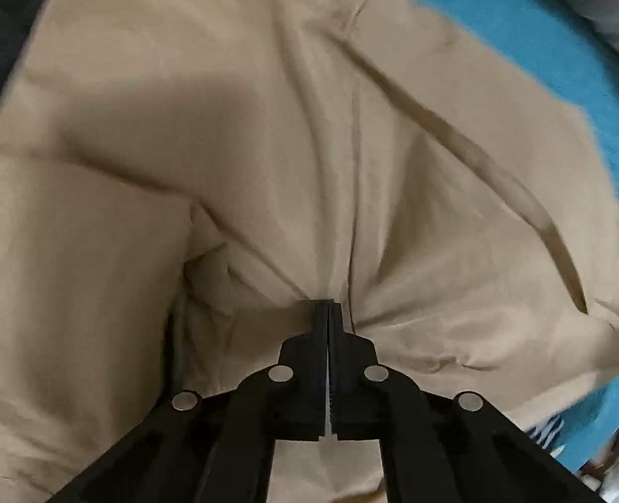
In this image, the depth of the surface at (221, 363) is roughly 11 centimeters.
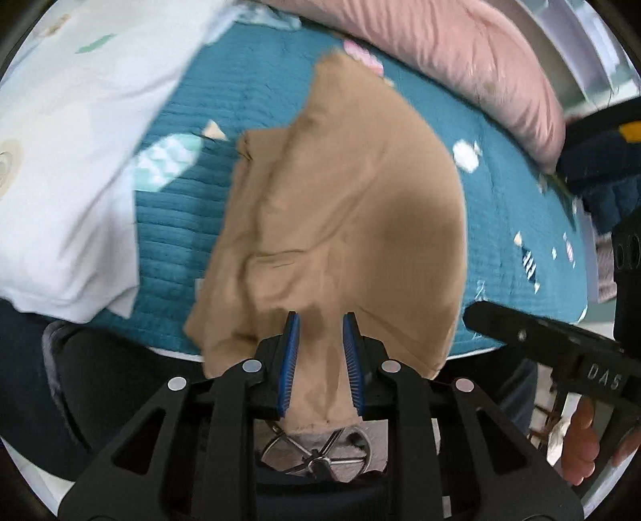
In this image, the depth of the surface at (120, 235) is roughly 20 centimeters.
